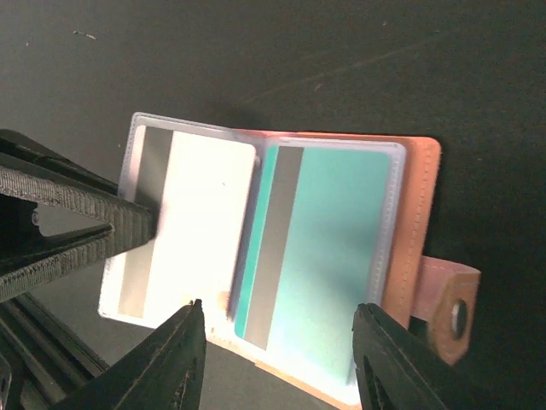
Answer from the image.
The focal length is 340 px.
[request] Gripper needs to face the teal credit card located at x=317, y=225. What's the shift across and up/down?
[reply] You'd go 1.5 centimeters to the right and 0.8 centimeters up.
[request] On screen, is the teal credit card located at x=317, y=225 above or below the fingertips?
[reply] The teal credit card located at x=317, y=225 appears above the fingertips in the camera image.
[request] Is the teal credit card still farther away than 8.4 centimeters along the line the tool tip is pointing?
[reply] No
